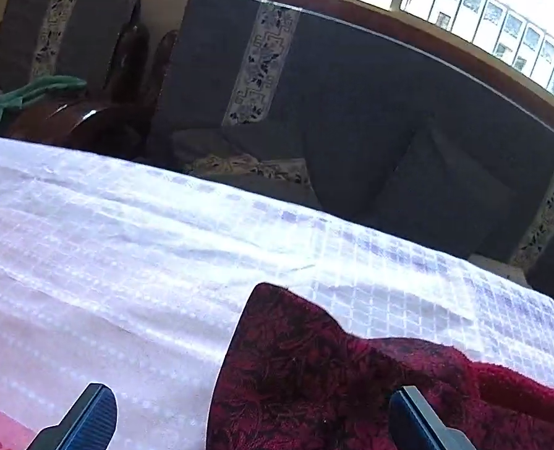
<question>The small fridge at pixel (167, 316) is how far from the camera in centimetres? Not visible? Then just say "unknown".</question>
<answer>unknown</answer>
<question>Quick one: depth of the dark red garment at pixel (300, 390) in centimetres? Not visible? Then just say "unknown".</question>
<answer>Approx. 14.9 cm</answer>
